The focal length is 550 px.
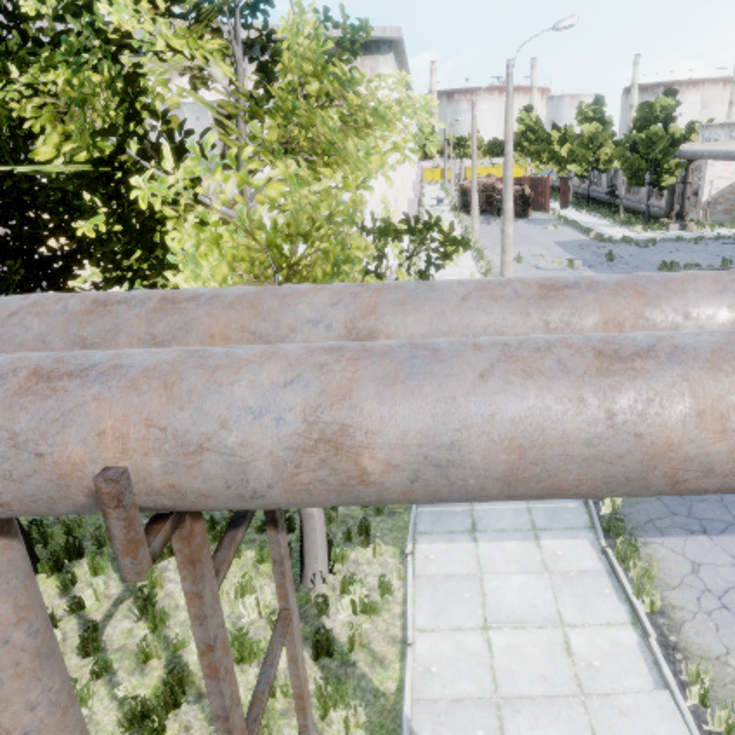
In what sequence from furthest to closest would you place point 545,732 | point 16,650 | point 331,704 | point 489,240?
point 489,240, point 331,704, point 545,732, point 16,650

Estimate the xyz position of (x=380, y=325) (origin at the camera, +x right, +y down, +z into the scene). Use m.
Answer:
(0.08, -0.21, 2.64)

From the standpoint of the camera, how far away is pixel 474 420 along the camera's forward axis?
1.71m

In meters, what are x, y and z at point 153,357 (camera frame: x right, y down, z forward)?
(-0.72, -0.04, 1.99)

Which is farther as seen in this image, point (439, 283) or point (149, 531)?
point (439, 283)

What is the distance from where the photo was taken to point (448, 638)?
7.30 metres

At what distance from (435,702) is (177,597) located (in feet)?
13.6

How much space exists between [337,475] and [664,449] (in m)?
1.03

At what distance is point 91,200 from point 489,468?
6219 millimetres

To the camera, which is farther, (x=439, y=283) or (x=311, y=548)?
(x=311, y=548)

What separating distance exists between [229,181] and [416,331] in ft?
8.12

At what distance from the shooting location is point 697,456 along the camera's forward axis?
165 centimetres

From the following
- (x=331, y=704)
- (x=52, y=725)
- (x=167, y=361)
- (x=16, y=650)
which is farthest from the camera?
(x=331, y=704)

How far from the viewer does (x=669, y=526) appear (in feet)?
28.9

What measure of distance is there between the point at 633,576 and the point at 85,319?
7.70 metres

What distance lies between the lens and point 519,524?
9252mm

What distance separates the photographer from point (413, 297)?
2.68m

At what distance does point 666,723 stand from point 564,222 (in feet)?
139

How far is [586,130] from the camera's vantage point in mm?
47257

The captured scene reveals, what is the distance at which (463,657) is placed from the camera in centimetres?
701

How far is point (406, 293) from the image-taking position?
2701 mm

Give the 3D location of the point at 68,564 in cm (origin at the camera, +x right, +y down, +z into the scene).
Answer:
(-468, 311, 955)

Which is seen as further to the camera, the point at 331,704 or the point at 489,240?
the point at 489,240
